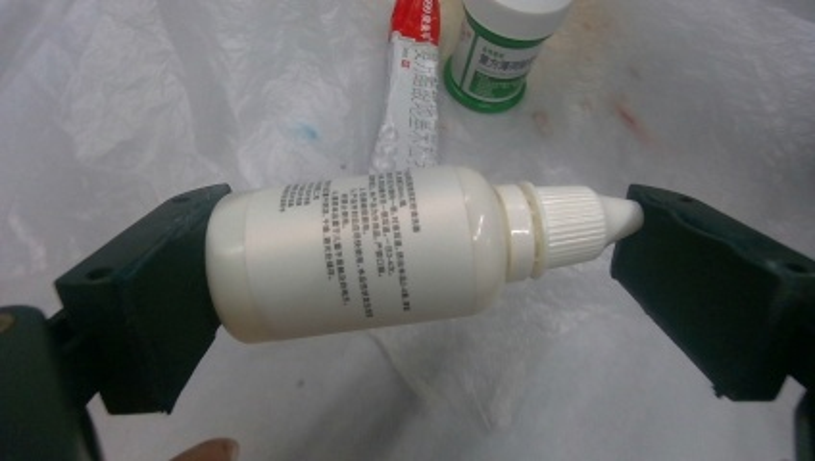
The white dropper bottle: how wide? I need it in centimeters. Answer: 2.7
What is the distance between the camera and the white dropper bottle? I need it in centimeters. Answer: 6.7
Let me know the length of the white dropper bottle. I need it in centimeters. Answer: 7.6
